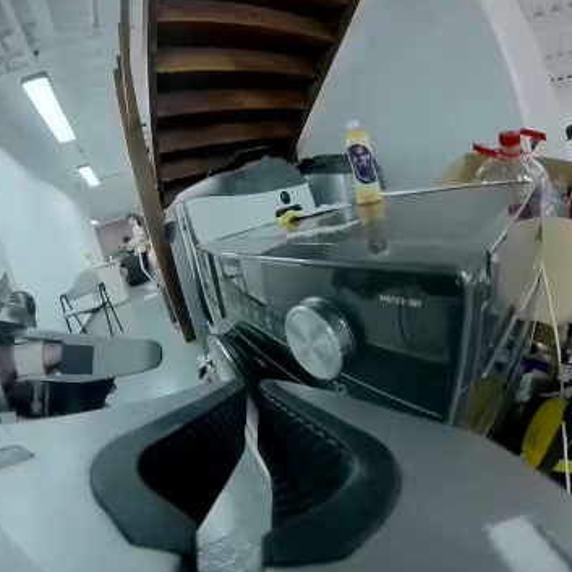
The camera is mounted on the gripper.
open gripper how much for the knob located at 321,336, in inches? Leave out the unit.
2.2

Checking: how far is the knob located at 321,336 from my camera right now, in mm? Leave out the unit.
167

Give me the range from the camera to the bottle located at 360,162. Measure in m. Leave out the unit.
0.547

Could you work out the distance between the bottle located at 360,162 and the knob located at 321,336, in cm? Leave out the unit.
52.6

